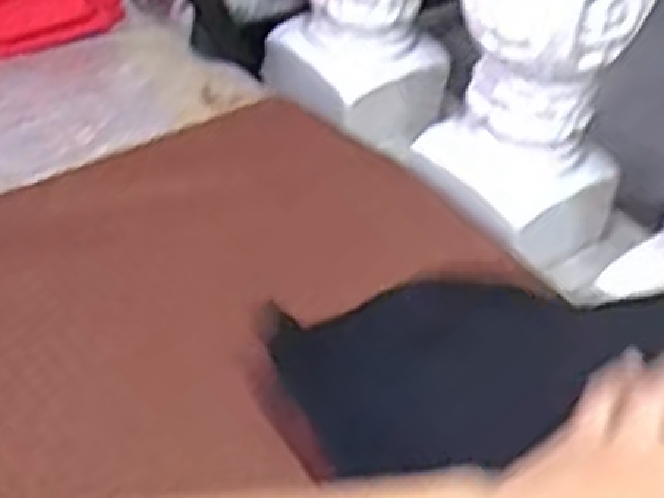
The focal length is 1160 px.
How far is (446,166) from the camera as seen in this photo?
988mm

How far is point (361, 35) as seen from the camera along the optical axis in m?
1.057

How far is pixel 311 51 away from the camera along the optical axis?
3.530ft

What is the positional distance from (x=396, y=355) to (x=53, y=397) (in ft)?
0.718

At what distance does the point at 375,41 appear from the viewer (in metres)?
1.062

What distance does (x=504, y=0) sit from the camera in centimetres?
86.8

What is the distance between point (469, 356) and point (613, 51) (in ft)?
0.893

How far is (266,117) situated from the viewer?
91.7 centimetres

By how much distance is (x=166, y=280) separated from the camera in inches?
30.49

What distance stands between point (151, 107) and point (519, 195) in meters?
0.306

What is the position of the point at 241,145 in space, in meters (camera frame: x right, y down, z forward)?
(-0.069, -0.079, 0.877)

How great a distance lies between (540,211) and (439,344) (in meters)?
0.226

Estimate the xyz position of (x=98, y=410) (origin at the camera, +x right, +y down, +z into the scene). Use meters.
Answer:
(-0.144, 0.100, 0.714)

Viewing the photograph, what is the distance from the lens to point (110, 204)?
82.9cm

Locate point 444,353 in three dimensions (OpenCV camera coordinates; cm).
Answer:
(7.0, 6.6, 76.4)

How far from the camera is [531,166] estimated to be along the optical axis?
3.142ft

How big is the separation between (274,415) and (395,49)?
0.447 m

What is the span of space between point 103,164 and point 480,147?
0.310m
